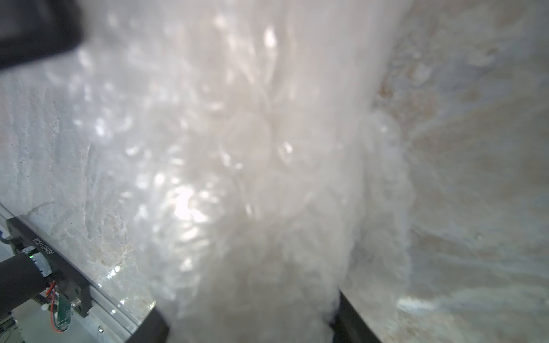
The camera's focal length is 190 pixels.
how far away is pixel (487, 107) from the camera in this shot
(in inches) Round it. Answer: 3 inches.
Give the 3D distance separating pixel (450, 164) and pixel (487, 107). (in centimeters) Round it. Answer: 2 centimeters.
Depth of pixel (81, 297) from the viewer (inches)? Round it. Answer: 10 inches.
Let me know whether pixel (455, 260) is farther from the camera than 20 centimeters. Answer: No.
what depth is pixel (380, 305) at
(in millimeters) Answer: 105 millimeters.
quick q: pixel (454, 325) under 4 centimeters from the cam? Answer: No.
